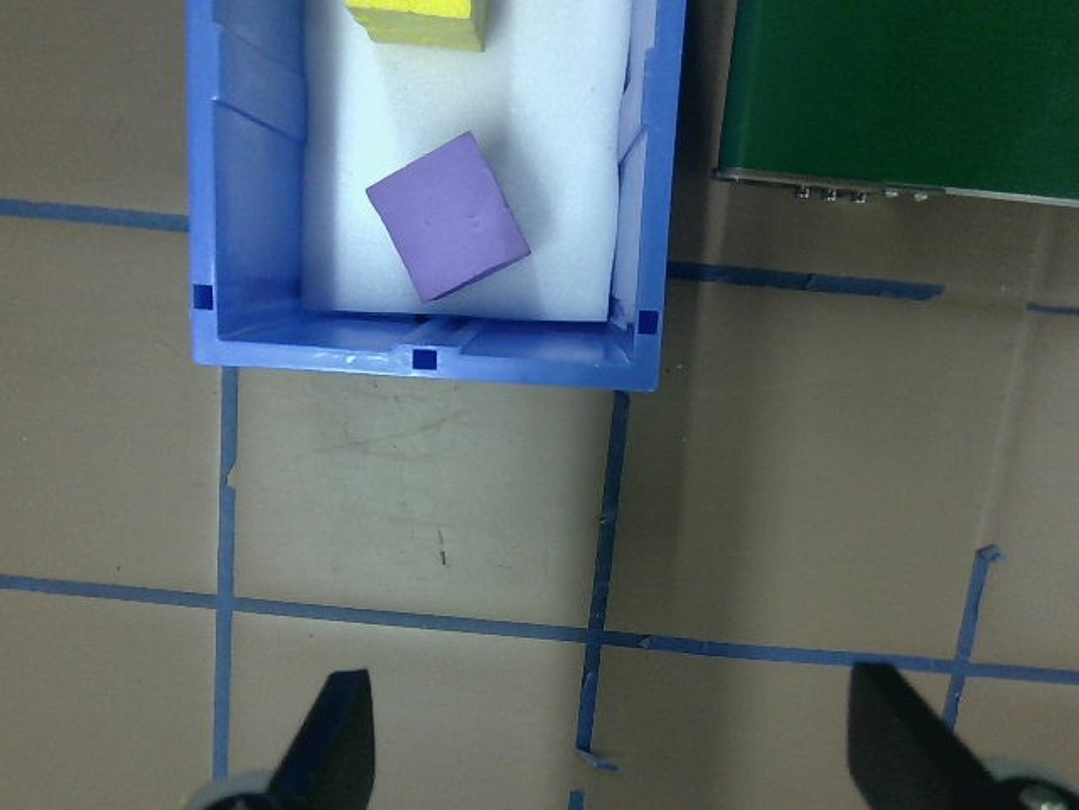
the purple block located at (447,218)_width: 0.057m
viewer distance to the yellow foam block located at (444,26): 0.367m
